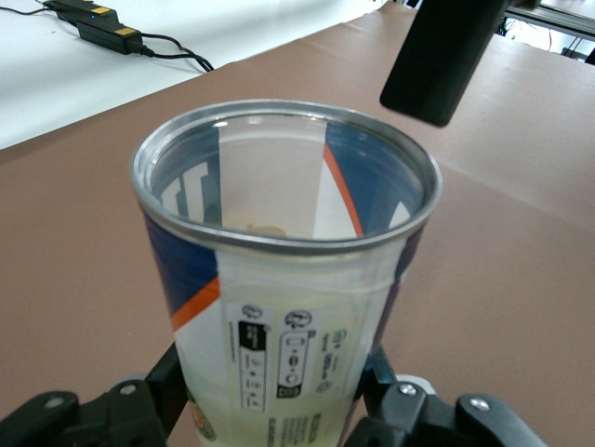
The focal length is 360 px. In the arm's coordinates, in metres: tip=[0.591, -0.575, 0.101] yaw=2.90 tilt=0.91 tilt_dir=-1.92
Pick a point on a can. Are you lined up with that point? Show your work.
Can: at (279, 279)
Going straight down, the gripper lands at: (265, 436)
Error right in the picture ≈ -0.007 m (measured parallel to the ground, though from here the point appears right of the landing spot)
Error up in the picture ≈ -0.026 m (measured parallel to the ground, though from here the point appears above the landing spot)
Picture right, in the arm's axes = (cos(yaw), sin(yaw)) = (cos(2.90), sin(2.90)) = (-0.971, 0.239)
Picture up, in the arm's axes = (-sin(yaw), cos(yaw)) = (-0.239, -0.971)
Move = error right · picture right + error up · picture up = -0.007 · (-0.971, 0.239) + (-0.026) · (-0.239, -0.971) = (0.013, 0.024) m
Goal = tip + move = (0.591, -0.575) + (0.013, 0.024) = (0.604, -0.551) m
Length of the move = √(0.013² + 0.024²) = 0.027 m
Lined up (within 0.02 m)? 0.027 ≥ 0.02, so no
